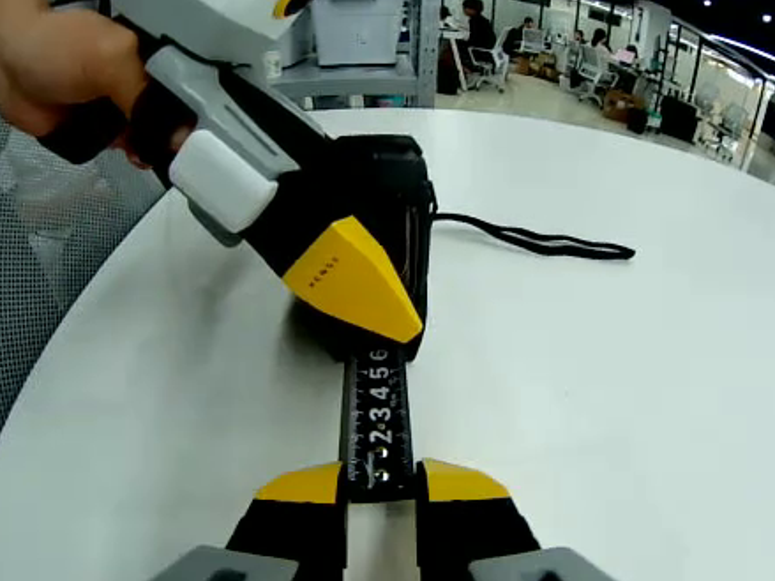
The width of the black tape measure is 2cm.
The z-distance from the camera to the black tape measure is 12cm.
